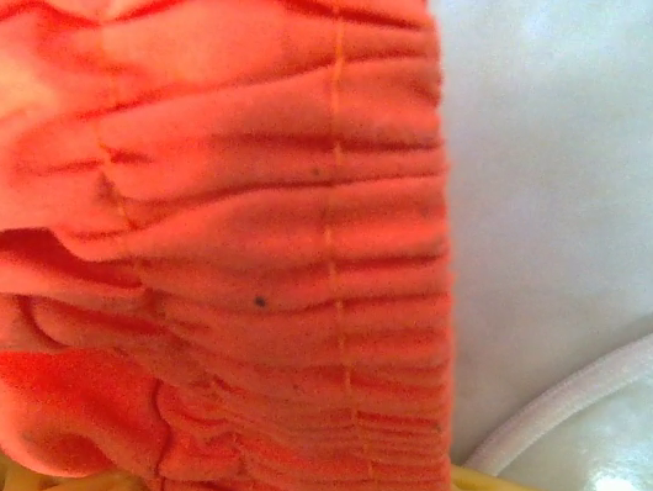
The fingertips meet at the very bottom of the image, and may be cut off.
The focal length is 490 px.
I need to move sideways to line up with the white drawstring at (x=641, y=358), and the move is 0.056 meters right.
